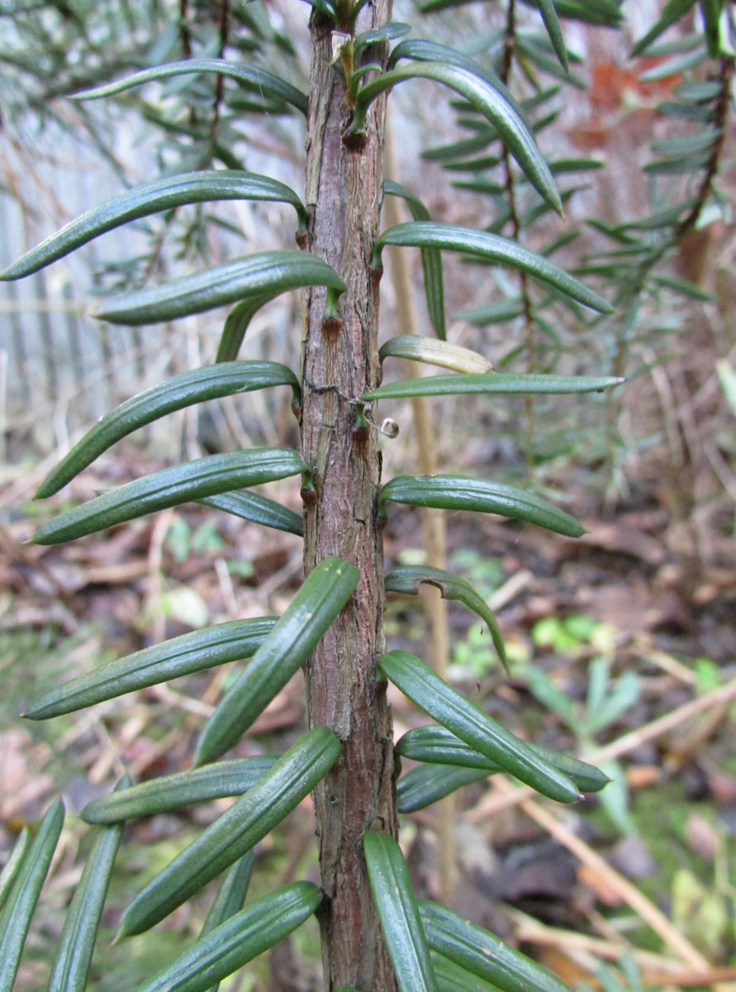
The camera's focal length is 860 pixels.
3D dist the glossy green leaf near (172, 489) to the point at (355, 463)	0.8 inches
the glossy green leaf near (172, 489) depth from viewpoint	3.6 inches
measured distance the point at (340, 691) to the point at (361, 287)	1.8 inches
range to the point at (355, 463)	3.9 inches
